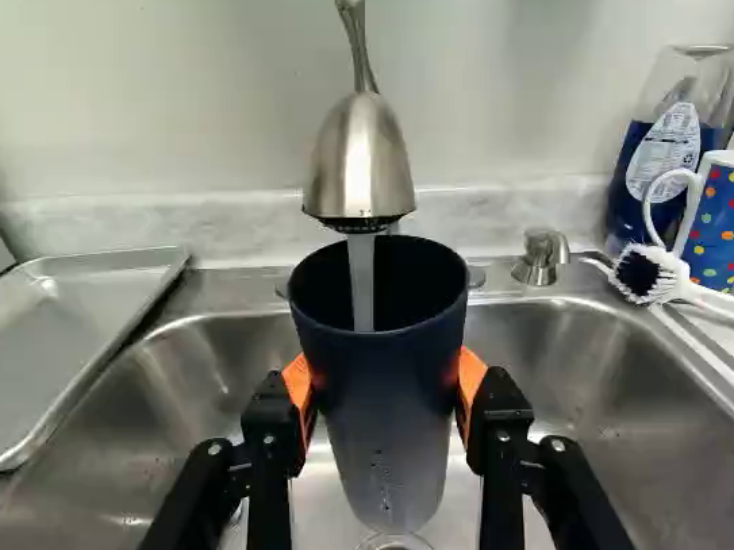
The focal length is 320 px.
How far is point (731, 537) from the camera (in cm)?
23.5
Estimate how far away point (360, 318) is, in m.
0.149
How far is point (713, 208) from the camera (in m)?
0.316
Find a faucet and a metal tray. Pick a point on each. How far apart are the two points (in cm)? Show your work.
Faucet: at (546, 245), depth ≈ 37.1 cm
Metal tray: at (29, 339), depth ≈ 34.9 cm
Gap in the image plane ≈ 59.2 cm
Depth gap = 37.1 − 34.9 = 2.2 cm
Straight-line distance = √(gap in the image plane² + depth gap²) = √(59.2² + 2.2²) = 59.2 cm
